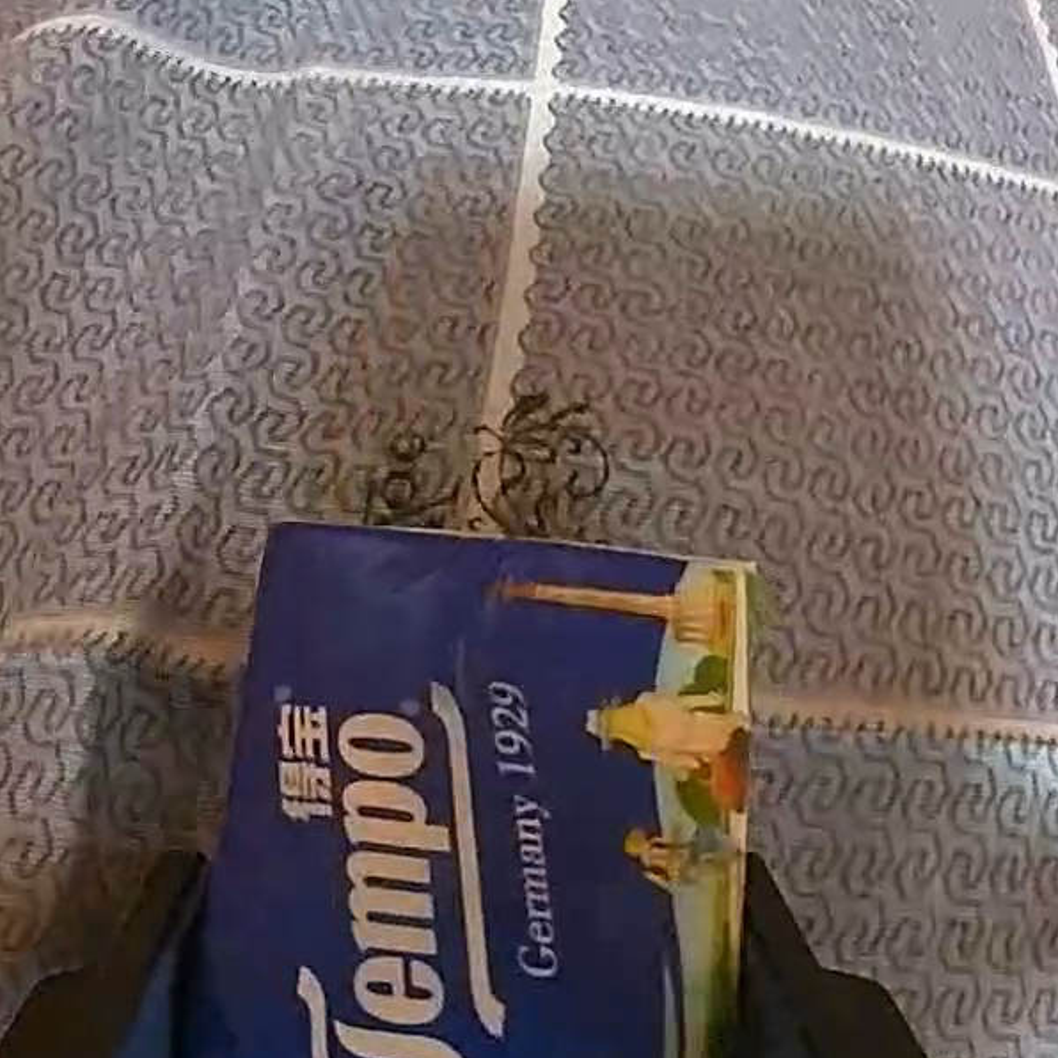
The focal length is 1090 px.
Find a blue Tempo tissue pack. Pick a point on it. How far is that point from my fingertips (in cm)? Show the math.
Where the fingertips would meet: at (468, 887), depth ~ 12.9 cm
Blue Tempo tissue pack: at (457, 1002), depth ~ 9.5 cm
Forward = object depth - fingertip depth = 9.5 - 12.9 = -3.4 cm
Right of the fingertips ~ -0.1 cm
Down from the fingertips ~ 0.1 cm
Distance = sqrt(forward**2 + right**2 + down**2) = sqrt((-3.4)**2 + (-0.1)**2 + 0.1**2) = 3.4 cm
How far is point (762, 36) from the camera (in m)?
0.181
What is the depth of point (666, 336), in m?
0.153
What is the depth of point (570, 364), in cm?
15.0
